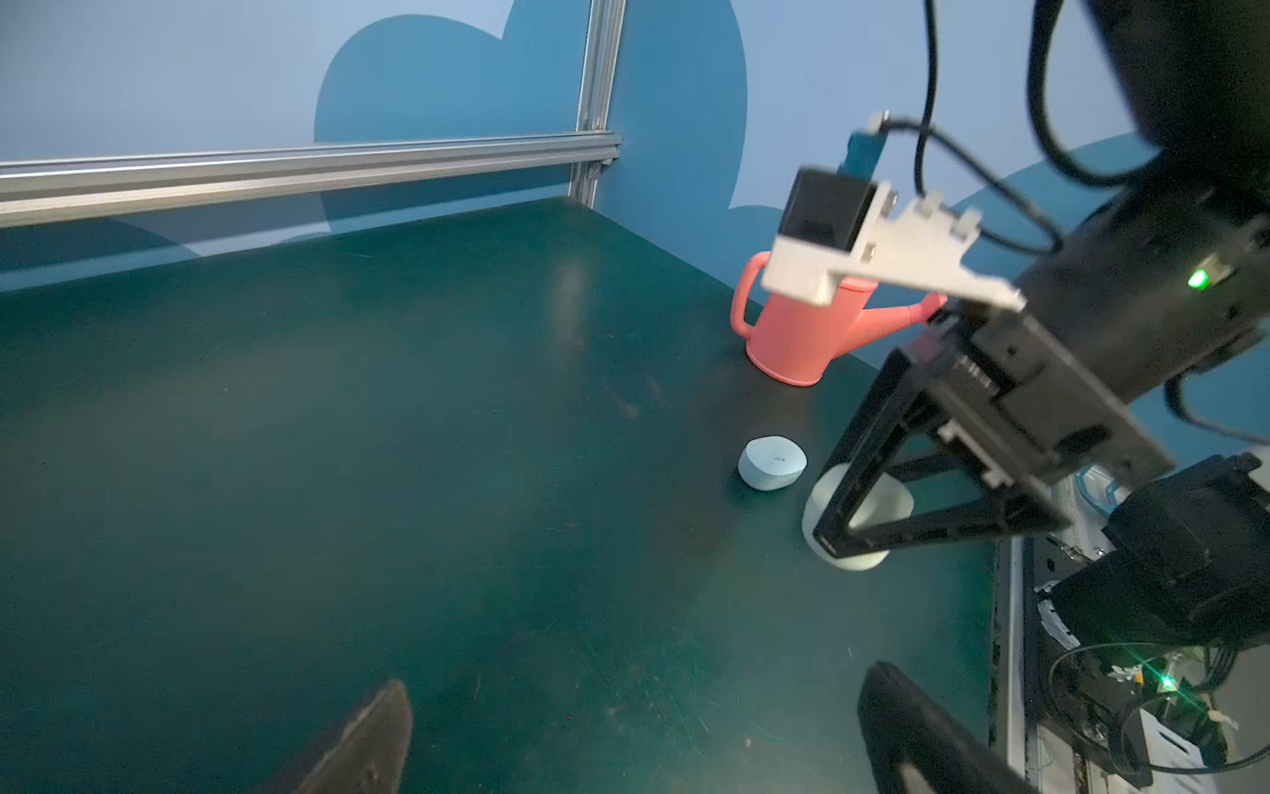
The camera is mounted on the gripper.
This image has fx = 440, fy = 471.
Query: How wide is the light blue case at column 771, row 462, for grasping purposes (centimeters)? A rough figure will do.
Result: 6 cm
